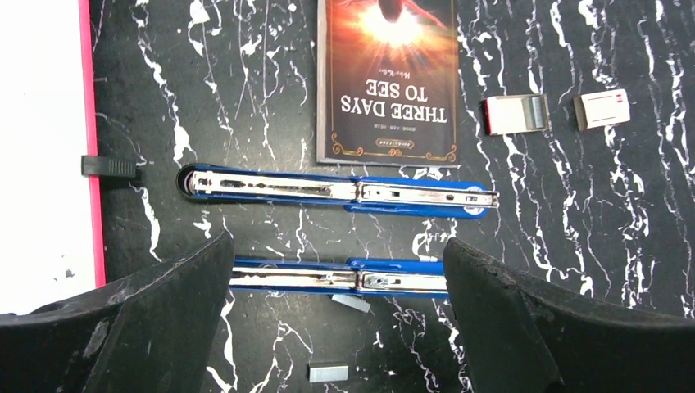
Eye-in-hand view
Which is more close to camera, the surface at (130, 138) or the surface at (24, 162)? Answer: The surface at (24, 162).
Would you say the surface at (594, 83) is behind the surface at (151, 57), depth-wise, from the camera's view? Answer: Yes.
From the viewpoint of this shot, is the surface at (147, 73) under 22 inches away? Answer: Yes.
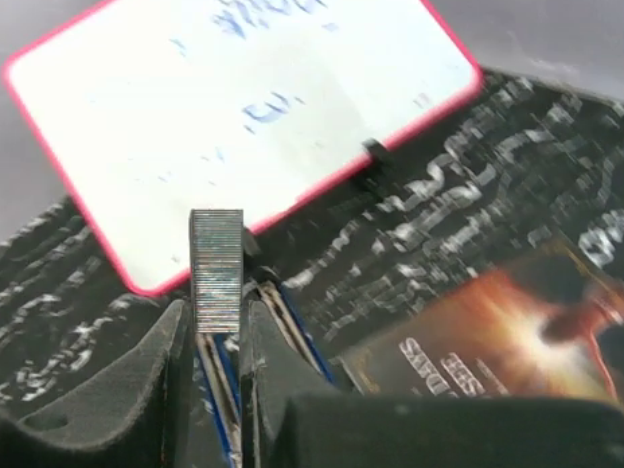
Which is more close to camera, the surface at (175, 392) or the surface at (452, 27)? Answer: The surface at (175, 392).
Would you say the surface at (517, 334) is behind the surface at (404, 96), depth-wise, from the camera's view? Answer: No.
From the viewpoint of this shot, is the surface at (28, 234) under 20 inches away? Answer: No.
